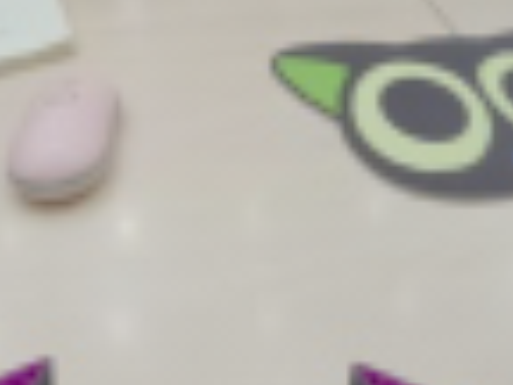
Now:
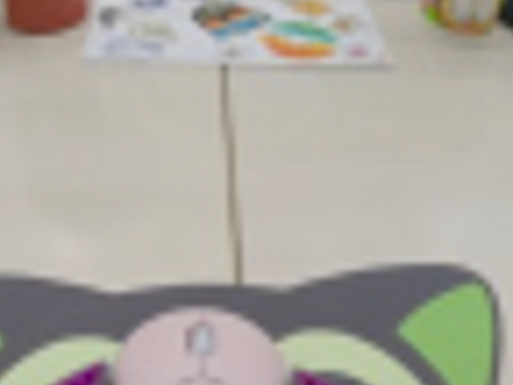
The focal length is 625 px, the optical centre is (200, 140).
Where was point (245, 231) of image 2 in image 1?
[450, 18]
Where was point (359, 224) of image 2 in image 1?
[507, 15]
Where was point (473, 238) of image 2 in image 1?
out of view
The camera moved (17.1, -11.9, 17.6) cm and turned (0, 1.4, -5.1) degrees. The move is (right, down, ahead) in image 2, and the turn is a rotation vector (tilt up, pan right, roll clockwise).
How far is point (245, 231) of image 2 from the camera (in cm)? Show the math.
Match in image 1: (450, 18)
Lens distortion: too large to triangulate
Depth ~ 28.6 cm
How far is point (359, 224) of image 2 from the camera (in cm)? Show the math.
Match in image 1: (507, 15)
Lens distortion: too large to triangulate
Depth ~ 28.9 cm
